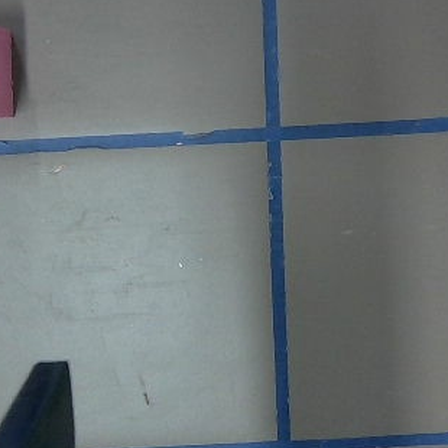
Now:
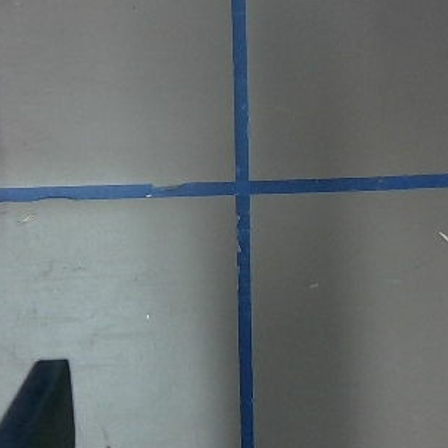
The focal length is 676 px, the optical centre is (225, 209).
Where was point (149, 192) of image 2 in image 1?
[179, 140]
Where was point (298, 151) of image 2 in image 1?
[330, 94]
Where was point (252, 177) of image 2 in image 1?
[283, 122]
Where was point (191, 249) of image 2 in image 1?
[223, 197]
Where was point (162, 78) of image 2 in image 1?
[190, 23]
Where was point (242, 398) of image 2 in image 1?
[276, 346]
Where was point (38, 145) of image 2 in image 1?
[68, 94]
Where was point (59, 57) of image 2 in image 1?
[87, 4]
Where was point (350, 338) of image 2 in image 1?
[386, 286]
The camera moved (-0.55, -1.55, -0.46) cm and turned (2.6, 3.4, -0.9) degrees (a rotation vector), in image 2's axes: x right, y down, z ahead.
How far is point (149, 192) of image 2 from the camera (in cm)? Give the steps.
Match in image 1: (179, 140)
Lens distortion: small
With the camera's turn undone = (179, 140) rotated by (-2.6, -3.4, 0.9) degrees = (140, 170)
Parallax in y = 170 - 192 = -22 px
Pixels from centre = 170 - 209 = -39 px
Depth = (focal length × move down - pixels from centre × move ahead) / parallax = (676 × (-1.55) - (-39) × (-0.46)) / (-22) = (-1047.8 - 17.94) / (-22) = -1065.74 / (-22) = 48.4 cm
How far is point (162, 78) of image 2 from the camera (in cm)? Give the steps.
Match in image 1: (190, 23)
Lens distortion: small
With the camera's turn undone = (190, 23) rotated by (-2.6, -3.4, 0.9) degrees = (153, 54)
Parallax in y = 54 - 78 = -24 px
Pixels from centre = 54 - 209 = -155 px
Depth = (focal length × move down - pixels from centre × move ahead) / parallax = (676 × (-1.55) - (-155) × (-0.46)) / (-24) = (-1047.8 - 71.3) / (-24) = -1119.1 / (-24) = 46.6 cm
